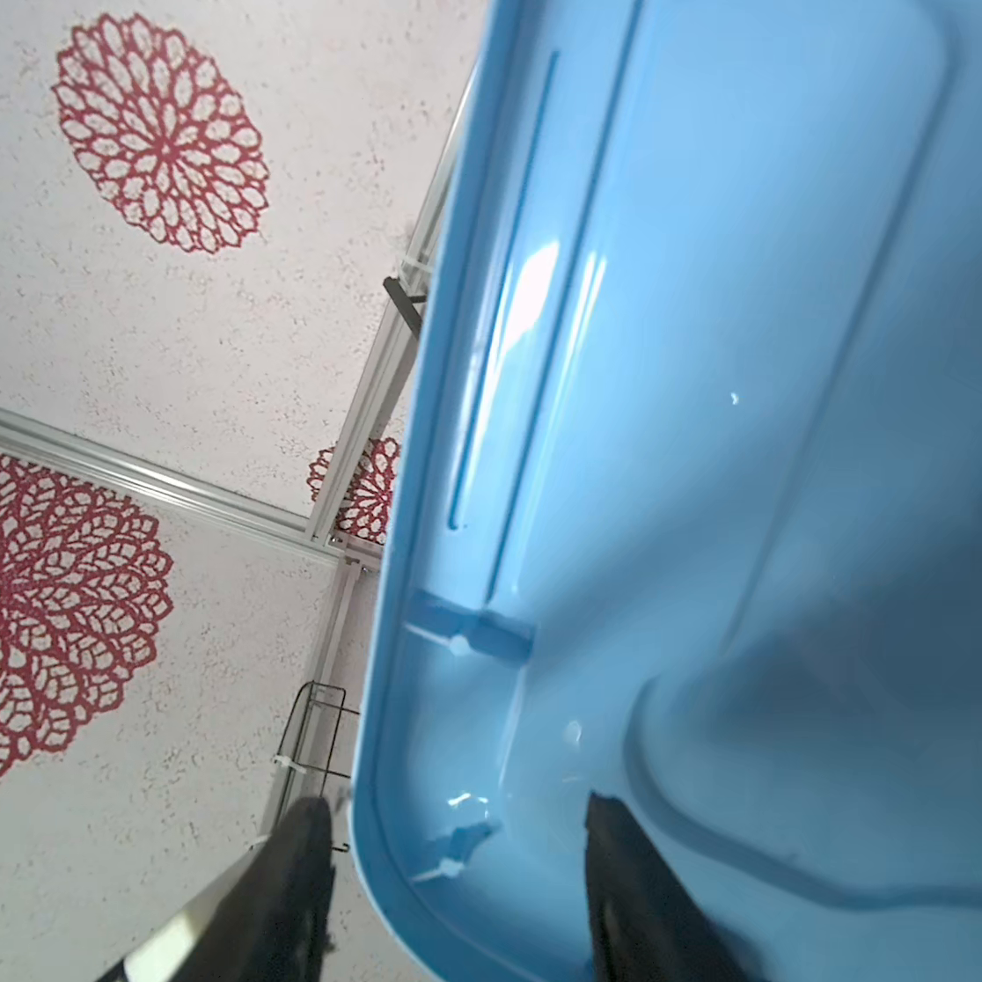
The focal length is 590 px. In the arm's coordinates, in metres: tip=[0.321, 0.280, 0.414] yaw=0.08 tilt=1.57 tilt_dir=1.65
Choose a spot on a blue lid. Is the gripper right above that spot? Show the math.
Blue lid: at (860, 400)
Spot straight below the gripper: (805, 918)
Error right in the image ≈ 0.078 m
Error up in the image ≈ 0.019 m
Image right, in the arm's axes = (cos(yaw), sin(yaw)) = (cos(0.08), sin(0.08)) = (0.997, 0.080)
Image up, in the arm's axes = (-sin(yaw), cos(yaw)) = (-0.080, 0.997)
Move = error right × image right + error up × image up = 0.078 × (0.997, 0.080) + 0.019 × (-0.080, 0.997) = (0.076, 0.025) m
Goal = tip + move = (0.321, 0.280) + (0.076, 0.025) = (0.397, 0.305) m
Distance to move = √(0.076² + 0.025²) = 0.080 m
Lined up (within 0.02 m)? 0.080 ≥ 0.02, so no
